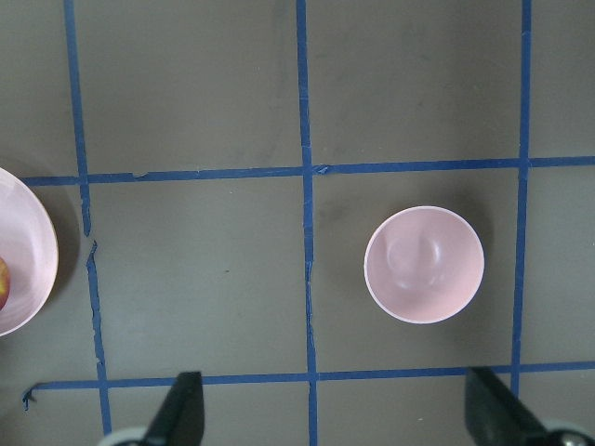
[INFO] distance camera to the bowl at [423, 264]: 47 cm.
[INFO] 3D distance between the spot at pixel [231, 61] and the bowl at [423, 264]: 30 cm.
[INFO] the spot at pixel [152, 80] depth: 45 cm.
[INFO] lens-to-spot at pixel [346, 347] distance: 49 cm.
[INFO] measured depth of the spot at pixel [71, 209]: 47 cm.
[INFO] distance camera to the spot at pixel [231, 61]: 45 cm.
[INFO] the spot at pixel [23, 29] depth from viewpoint: 44 cm.
[INFO] line length the spot at pixel [346, 347] to the spot at pixel [71, 209]: 34 cm.
